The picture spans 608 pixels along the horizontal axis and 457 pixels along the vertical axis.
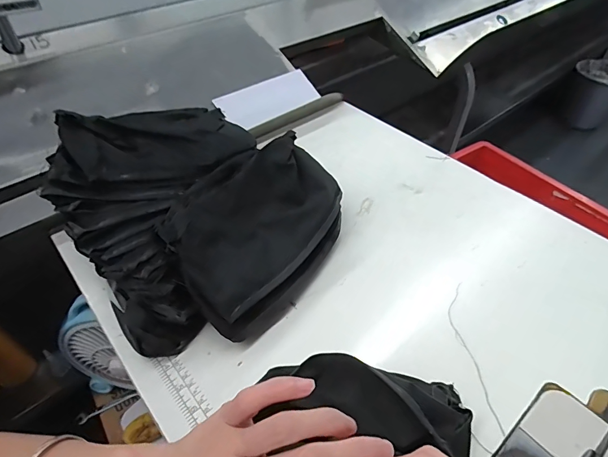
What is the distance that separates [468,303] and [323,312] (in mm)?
159

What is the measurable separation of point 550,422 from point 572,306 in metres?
0.13

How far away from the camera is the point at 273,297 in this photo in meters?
0.40

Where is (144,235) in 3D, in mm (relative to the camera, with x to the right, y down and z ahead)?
(-171, 8, 417)

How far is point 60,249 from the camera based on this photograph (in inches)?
18.72

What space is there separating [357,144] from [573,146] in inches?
82.61

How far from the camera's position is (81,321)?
58.0cm

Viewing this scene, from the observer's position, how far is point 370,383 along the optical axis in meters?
0.31

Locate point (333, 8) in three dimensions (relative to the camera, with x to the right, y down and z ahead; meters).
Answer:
(0.078, -0.592, 1.047)

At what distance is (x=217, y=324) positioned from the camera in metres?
0.37

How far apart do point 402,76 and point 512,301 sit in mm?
1560

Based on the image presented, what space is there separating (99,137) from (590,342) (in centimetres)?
56.7

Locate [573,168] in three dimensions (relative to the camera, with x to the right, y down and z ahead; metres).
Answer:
(1.365, -0.305, 1.971)

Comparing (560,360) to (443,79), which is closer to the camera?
(560,360)

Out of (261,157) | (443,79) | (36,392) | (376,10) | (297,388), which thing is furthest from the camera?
(443,79)

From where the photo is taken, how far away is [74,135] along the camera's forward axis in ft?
1.46

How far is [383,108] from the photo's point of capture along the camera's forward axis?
1845mm

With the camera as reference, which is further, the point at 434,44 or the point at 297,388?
the point at 434,44

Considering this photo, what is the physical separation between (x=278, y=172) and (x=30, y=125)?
49.6cm

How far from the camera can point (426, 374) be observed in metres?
0.36

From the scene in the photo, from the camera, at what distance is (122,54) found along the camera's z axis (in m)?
0.74

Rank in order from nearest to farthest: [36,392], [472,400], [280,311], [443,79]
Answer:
[472,400] → [280,311] → [36,392] → [443,79]

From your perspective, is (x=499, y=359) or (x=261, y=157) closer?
(x=499, y=359)
